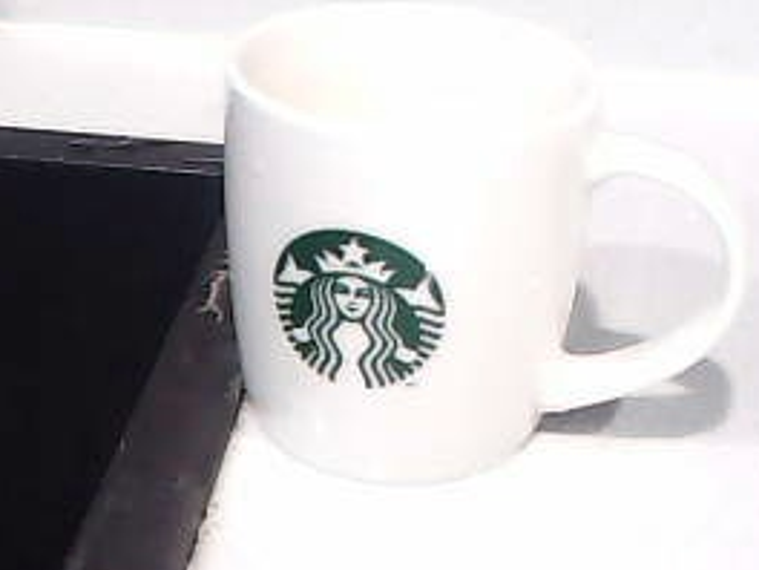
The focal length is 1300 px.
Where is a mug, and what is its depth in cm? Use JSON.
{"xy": [401, 243], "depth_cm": 27.3}
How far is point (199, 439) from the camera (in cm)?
31.1
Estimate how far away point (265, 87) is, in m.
0.302
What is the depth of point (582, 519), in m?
0.297
